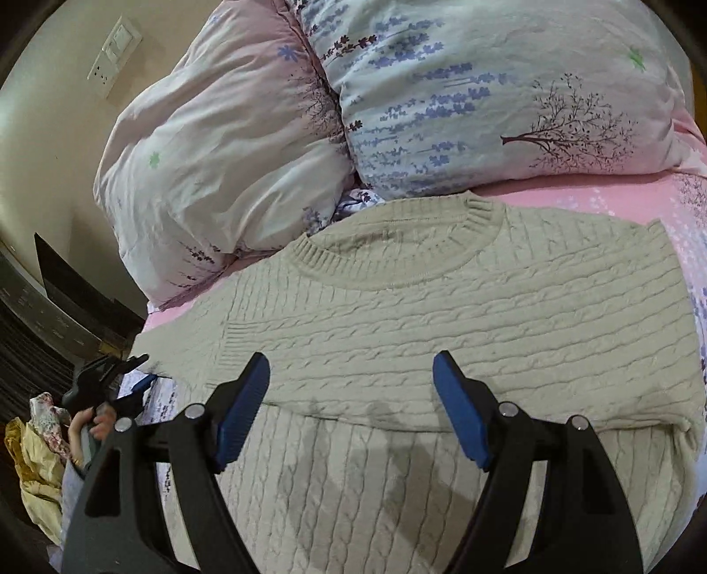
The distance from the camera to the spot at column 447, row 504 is 0.107 meters.
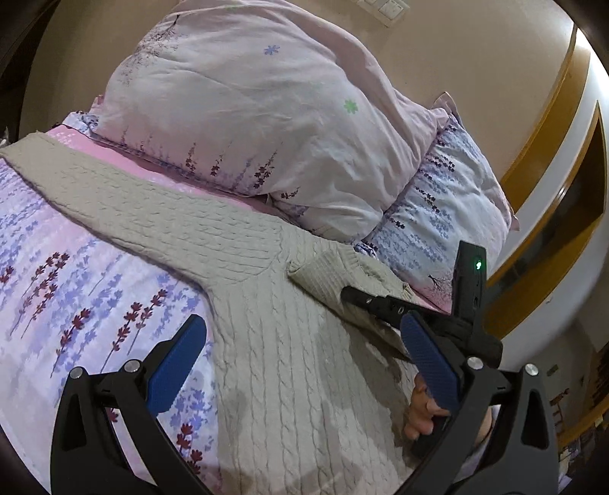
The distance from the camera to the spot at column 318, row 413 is 0.157 meters.
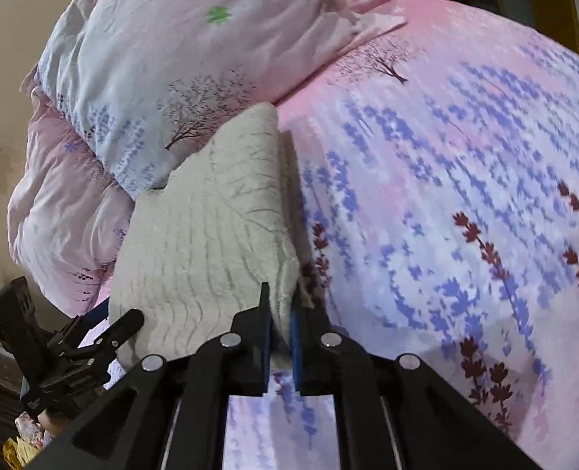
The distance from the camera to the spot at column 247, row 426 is 0.129 meters.
